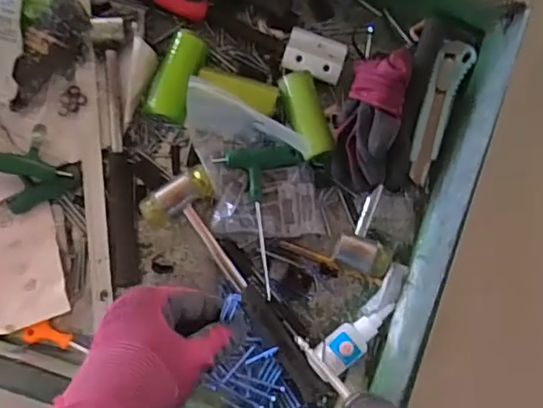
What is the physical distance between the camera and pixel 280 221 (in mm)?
584

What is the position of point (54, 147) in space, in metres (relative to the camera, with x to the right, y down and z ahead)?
(-0.217, -0.057, 0.567)

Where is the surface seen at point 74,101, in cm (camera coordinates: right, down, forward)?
(-20.0, -10.4, 57.5)

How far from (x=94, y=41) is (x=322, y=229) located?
0.991 ft

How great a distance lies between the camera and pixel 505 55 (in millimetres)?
542

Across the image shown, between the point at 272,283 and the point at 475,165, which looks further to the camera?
the point at 272,283

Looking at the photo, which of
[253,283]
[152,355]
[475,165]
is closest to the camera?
[152,355]

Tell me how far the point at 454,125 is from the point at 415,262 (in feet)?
0.50

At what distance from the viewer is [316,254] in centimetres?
58.8

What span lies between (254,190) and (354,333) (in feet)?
0.57

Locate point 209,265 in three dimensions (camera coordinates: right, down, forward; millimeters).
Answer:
(-64, 64, 589)

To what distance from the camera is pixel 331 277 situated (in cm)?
59.4

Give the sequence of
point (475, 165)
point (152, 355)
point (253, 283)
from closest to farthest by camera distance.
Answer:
point (152, 355)
point (475, 165)
point (253, 283)

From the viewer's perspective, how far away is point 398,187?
0.60 metres

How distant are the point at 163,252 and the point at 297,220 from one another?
0.462ft

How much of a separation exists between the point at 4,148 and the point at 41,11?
0.471 feet

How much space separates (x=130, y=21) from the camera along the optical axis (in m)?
0.59

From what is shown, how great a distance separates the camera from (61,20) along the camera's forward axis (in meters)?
0.55

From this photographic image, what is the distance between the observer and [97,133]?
1.899ft

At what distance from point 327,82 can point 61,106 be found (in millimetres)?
272

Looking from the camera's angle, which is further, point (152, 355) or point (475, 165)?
point (475, 165)

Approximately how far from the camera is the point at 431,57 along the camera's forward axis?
59.6 cm
